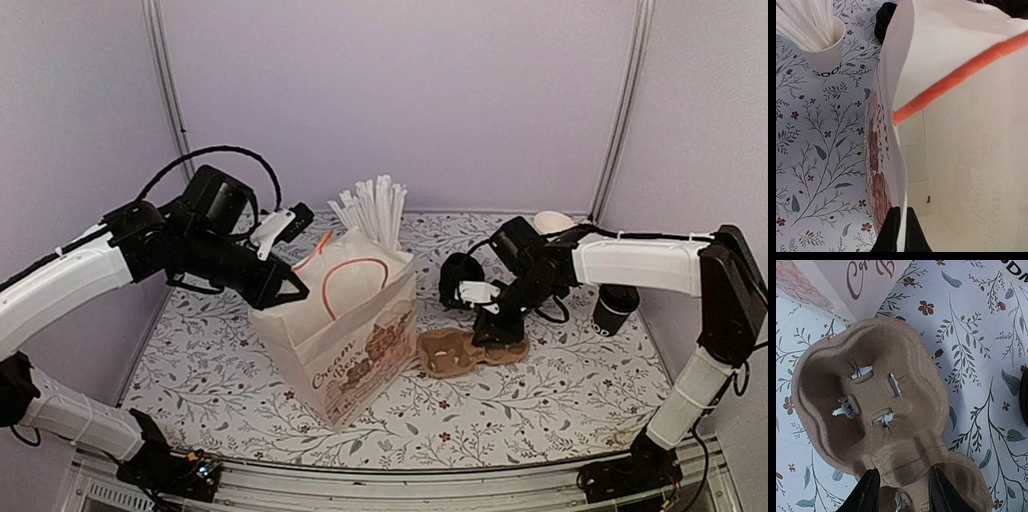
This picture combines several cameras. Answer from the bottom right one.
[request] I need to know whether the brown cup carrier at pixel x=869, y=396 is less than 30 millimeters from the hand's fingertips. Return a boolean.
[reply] false
